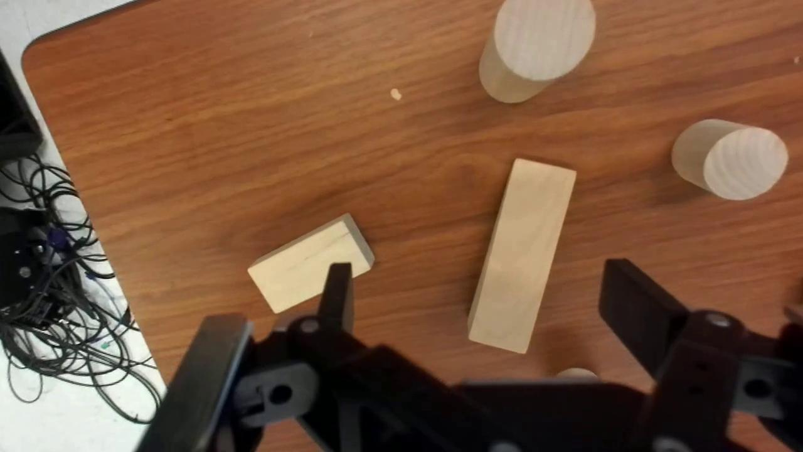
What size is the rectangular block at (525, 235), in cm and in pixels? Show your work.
Actual size ≈ 9.8 cm
Edges: (494, 346), (546, 164)
Size in the image = √((546 − 494)² + (346 − 164)²) = 189 px
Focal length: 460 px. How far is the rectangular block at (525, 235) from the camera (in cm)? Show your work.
Depth = focal length × actual size ÷ size in the image = 460 × 9.8 ÷ 189 = 23.9 cm
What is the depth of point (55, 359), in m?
1.279
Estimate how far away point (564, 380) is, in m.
0.098
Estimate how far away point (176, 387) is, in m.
0.091
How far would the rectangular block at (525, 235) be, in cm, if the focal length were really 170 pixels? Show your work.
Depth = focal length × actual size ÷ size in the image = 170 × 9.8 ÷ 189 = 8.8 cm
